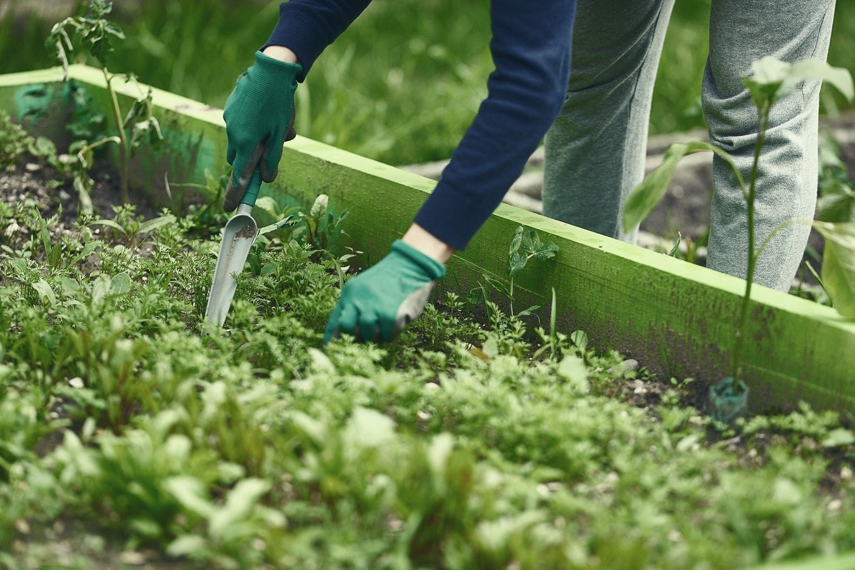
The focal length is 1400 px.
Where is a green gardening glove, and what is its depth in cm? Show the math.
Location: (258, 123)
Edge pixels: (232, 209), (275, 60)
Size in pixels = sqrt((275 - 232)^2 + (209 - 60)^2) = 155 px
Real size: about 19.0 cm
Distance from the camera = focal length * real size / size in pixels = 1400 * 19.0 / 155 = 171.6 cm
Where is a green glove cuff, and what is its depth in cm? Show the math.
Location: (272, 78)
Edge pixels: (246, 87), (302, 69)
Size in pixels = sqrt((302 - 246)^2 + (87 - 69)^2) = 59 px
Real size: about 7.2 cm
Distance from the camera = focal length * real size / size in pixels = 1400 * 7.2 / 59 = 170.8 cm
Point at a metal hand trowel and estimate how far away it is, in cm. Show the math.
Location: (232, 254)
Edge pixels: (212, 322), (256, 170)
Size in pixels = sqrt((256 - 212)^2 + (322 - 170)^2) = 158 px
Real size: about 18.9 cm
Distance from the camera = focal length * real size / size in pixels = 1400 * 18.9 / 158 = 167.5 cm
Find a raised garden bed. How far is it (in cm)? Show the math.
Location: (581, 269)
Edge pixels: (6, 78), (850, 377)
Size in pixels = sqrt((850 - 6)^2 + (377 - 78)^2) = 895 px
Real size: about 103.9 cm
Distance from the camera = focal length * real size / size in pixels = 1400 * 103.9 / 895 = 162.5 cm
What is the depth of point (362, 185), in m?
1.834
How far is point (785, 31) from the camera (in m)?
1.599
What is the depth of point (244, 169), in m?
1.721
